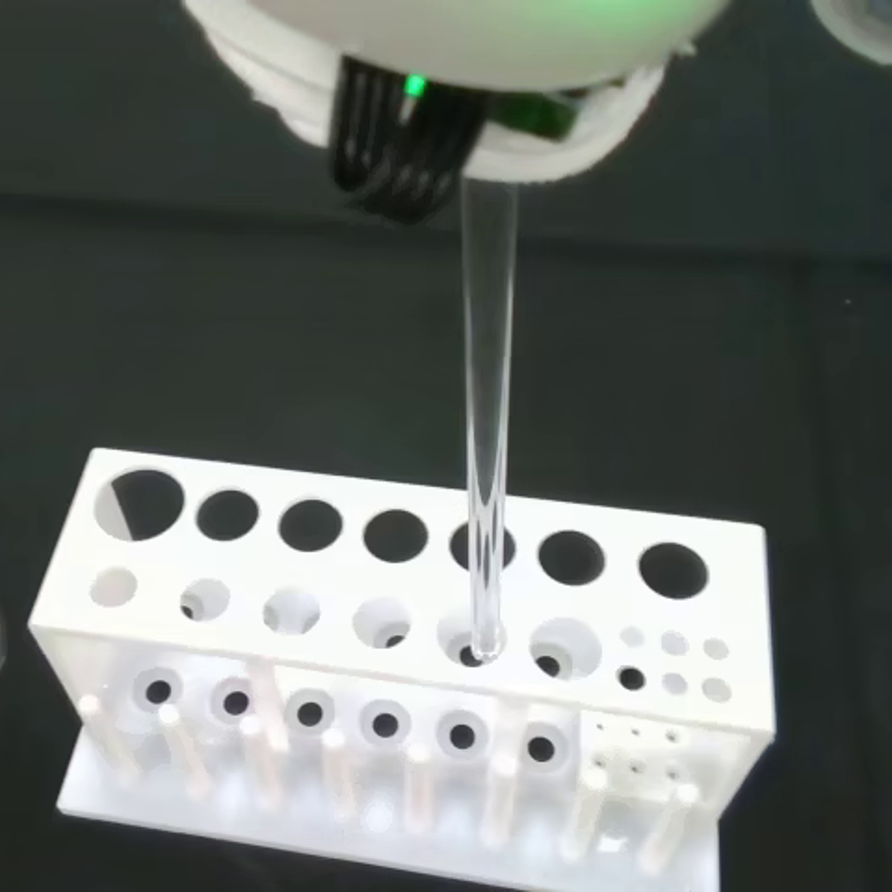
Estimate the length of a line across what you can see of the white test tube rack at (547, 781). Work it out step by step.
Physical span: about 23.0 cm
Edges: (36, 636), (774, 722)
Span in pixels = sqrt((774 - 36)^2 + (722 - 636)^2) = 743 px
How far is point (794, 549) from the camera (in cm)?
46.9
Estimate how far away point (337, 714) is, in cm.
43.0
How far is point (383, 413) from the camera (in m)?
0.518
